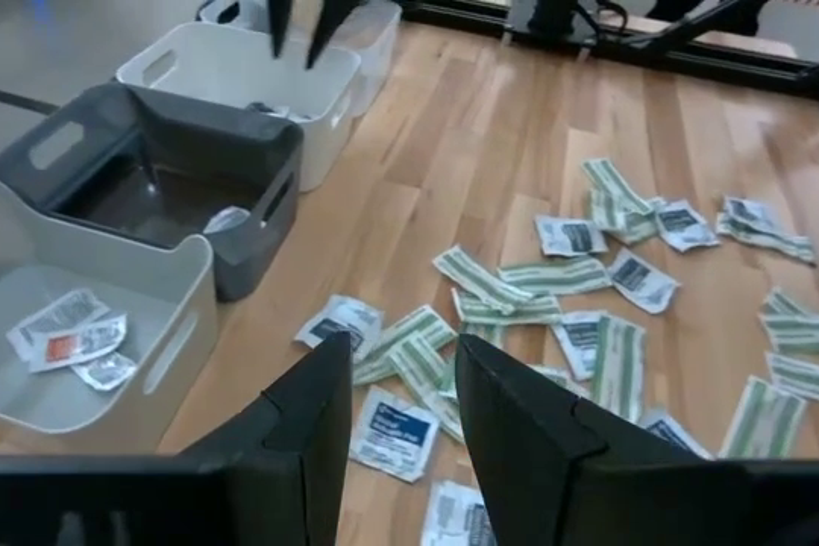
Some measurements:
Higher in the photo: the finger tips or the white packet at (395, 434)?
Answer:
The finger tips
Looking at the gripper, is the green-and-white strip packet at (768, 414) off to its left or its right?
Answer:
Right
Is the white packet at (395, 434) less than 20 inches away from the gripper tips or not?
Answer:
Yes
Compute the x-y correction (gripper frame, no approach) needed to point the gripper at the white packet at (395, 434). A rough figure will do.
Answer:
1 centimeter right; 14 centimeters down
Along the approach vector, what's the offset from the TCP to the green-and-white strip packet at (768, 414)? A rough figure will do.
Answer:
18 centimeters
